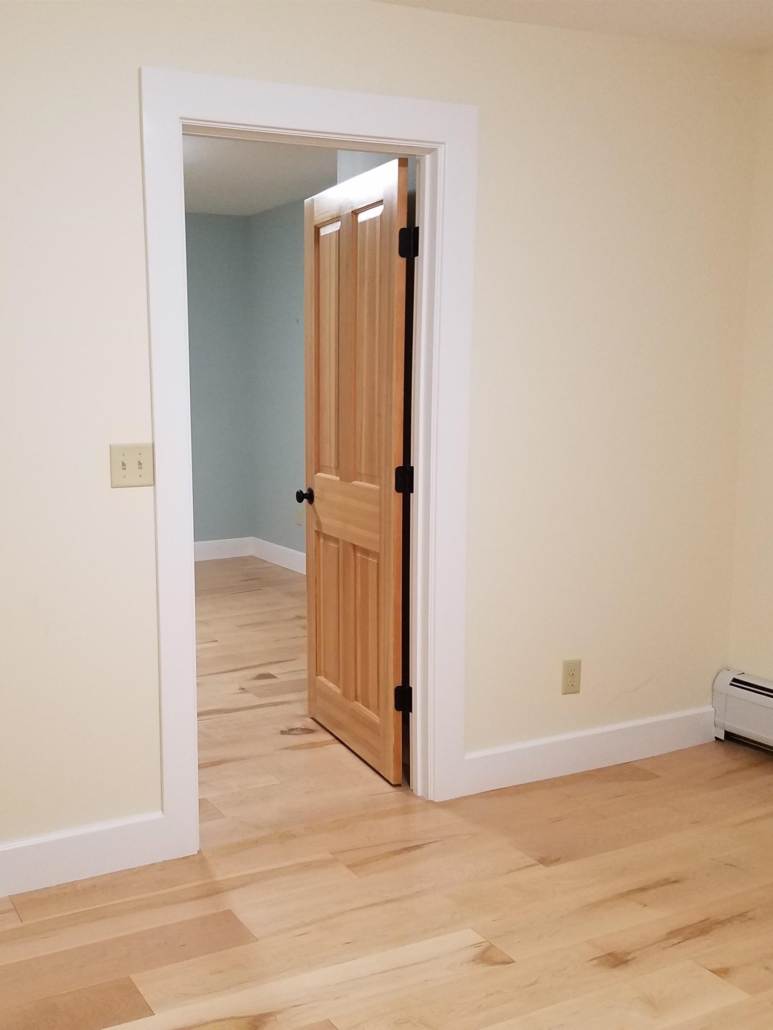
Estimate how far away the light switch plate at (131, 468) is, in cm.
280.4
